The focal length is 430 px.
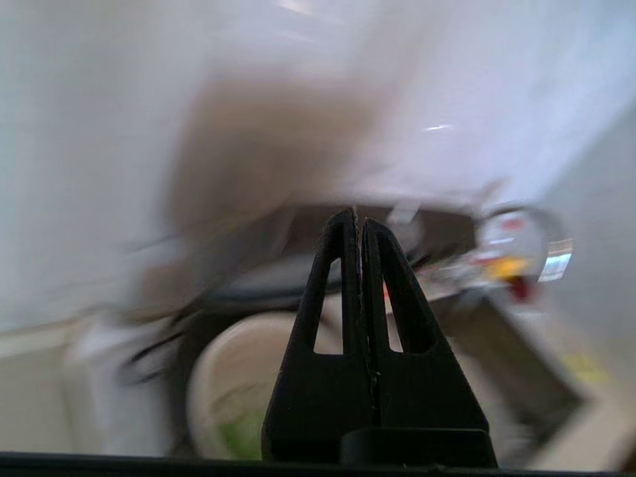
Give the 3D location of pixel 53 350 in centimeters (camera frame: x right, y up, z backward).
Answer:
(-36.2, -15.4, -58.0)

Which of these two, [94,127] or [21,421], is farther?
[21,421]

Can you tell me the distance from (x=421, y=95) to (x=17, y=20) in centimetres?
49.5

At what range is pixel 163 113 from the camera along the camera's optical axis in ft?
1.464

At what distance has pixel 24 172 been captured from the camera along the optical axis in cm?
40.9

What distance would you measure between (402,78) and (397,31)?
0.078m

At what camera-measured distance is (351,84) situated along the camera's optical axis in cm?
54.8

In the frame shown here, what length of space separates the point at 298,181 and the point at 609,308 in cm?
95.2

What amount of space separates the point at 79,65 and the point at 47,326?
13.49 inches

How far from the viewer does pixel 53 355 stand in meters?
0.585

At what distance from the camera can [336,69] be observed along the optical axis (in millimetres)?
517

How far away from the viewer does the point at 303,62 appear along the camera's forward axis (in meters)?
0.484

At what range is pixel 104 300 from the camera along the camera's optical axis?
0.570m

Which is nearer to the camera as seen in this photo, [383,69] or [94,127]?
[94,127]

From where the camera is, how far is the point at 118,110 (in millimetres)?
421

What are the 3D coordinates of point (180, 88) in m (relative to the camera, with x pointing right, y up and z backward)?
(-0.139, 0.151, -0.435)

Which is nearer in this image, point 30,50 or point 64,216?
point 30,50
